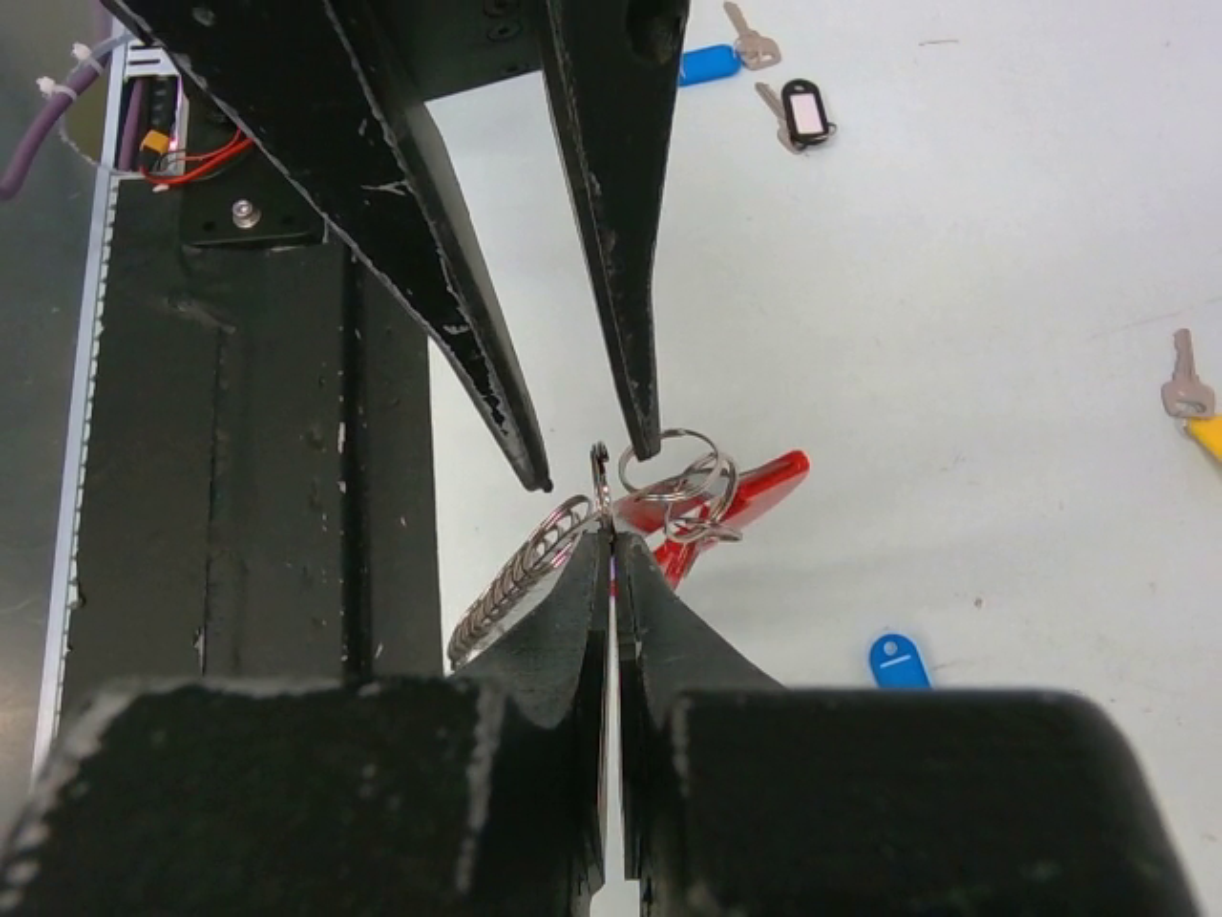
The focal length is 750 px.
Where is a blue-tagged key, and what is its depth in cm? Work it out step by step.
Position in the image: (898, 667)
Edges: (869, 661), (921, 661)
Apparent span = 921 - 869 = 52 px
Physical span: about 2.2 cm
Depth = focal length * physical span / apparent span = 750 * 2.2 / 52 = 31.7 cm
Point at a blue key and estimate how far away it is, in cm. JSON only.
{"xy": [715, 62], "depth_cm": 42.9}
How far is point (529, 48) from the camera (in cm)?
14.3
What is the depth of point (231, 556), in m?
0.333
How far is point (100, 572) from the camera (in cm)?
32.7
